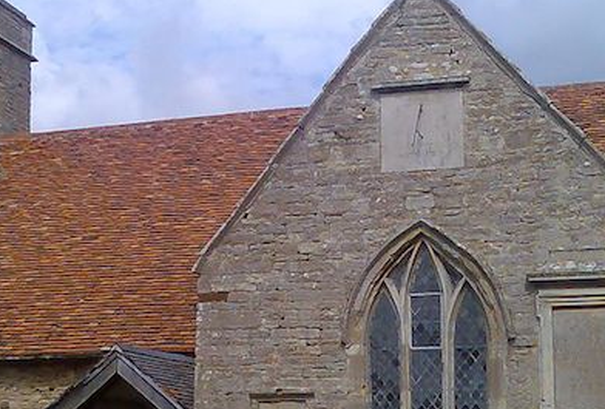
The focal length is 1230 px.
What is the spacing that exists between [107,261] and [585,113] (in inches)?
344

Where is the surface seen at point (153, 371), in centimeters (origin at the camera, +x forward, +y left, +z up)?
(1767, 216, -242)

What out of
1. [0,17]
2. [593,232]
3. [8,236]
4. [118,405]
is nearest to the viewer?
[593,232]

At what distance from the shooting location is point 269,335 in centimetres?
1659

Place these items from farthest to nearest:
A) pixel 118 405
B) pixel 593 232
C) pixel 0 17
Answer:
pixel 0 17, pixel 118 405, pixel 593 232

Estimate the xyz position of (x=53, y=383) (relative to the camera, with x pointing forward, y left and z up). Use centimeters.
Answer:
(2028, 416, -299)

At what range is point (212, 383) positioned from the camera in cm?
1672

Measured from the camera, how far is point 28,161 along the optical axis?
25214mm

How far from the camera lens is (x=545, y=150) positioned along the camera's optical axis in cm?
1599

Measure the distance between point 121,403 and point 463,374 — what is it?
5.89 meters

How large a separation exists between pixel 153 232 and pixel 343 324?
22.8ft

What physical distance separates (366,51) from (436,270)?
10.3ft

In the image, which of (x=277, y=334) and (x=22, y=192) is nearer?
(x=277, y=334)

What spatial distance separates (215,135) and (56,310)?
5.65 meters

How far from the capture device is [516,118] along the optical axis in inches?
637

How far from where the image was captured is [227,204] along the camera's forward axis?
22.6 meters

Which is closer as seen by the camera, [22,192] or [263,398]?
[263,398]

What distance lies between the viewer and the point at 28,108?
28.3 meters

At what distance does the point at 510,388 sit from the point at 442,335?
1.13 m

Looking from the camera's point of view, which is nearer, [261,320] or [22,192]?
[261,320]

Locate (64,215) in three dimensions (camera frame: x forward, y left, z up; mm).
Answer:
(23392, 4577, -207)

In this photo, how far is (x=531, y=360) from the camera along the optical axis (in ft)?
51.3

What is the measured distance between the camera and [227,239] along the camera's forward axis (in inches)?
670
